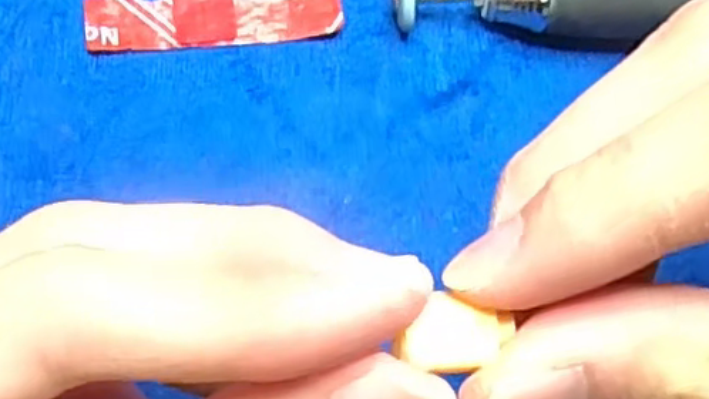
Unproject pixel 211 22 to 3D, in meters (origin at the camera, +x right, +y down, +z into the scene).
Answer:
(-0.033, -0.041, 0.201)

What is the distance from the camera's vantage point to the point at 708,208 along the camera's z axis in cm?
9.8

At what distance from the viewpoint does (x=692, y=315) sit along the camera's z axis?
11.2 centimetres

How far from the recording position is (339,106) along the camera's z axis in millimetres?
200

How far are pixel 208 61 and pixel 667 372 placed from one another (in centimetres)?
12.7

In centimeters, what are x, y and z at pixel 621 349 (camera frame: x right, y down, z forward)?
(3.2, 1.8, 11.0)

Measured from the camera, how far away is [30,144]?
7.50 inches

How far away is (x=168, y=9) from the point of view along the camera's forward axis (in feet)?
0.66

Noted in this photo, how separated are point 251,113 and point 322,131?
1.7cm

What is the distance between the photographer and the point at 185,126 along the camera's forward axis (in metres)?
0.20

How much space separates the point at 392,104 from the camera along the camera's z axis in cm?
20.1

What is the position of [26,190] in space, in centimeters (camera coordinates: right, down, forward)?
(-7.2, -0.2, 18.7)

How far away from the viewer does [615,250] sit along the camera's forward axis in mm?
102

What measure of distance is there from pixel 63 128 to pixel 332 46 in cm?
6.4

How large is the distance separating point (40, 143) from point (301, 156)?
0.06m

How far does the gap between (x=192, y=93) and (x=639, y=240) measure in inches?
4.81

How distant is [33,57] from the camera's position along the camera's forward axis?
7.72 inches
